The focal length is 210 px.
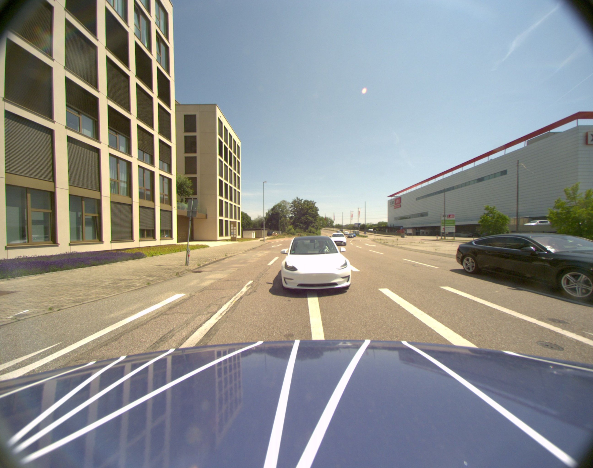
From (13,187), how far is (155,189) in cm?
1009

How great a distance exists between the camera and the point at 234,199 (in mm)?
44013

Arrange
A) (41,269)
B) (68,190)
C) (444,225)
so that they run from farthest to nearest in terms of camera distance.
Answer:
(444,225)
(68,190)
(41,269)

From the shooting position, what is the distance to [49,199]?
11.9 metres

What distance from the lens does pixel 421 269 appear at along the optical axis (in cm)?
884

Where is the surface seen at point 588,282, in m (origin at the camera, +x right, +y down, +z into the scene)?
(5.78, 0.91, 4.15)

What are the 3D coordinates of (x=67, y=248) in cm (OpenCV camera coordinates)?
(-1375, 72, 1243)

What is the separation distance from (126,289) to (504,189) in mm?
98359

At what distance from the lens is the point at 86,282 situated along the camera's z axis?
25.2ft

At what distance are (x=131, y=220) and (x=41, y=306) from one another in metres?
14.5

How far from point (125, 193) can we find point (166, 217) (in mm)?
4918

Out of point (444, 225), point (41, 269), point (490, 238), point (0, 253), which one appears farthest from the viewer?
point (444, 225)

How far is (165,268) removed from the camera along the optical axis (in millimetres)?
10475

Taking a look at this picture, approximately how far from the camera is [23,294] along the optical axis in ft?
19.9

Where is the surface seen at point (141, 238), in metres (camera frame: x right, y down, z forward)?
(-14.23, 0.23, 18.93)

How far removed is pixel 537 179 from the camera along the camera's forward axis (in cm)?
5904

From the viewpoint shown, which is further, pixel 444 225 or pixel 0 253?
pixel 444 225

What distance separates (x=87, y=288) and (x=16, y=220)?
8714 mm

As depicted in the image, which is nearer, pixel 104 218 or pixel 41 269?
pixel 41 269

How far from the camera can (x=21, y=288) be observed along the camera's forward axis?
262 inches

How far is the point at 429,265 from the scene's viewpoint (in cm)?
965

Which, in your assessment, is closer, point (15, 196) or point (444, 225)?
point (15, 196)

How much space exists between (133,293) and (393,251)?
54.2 feet
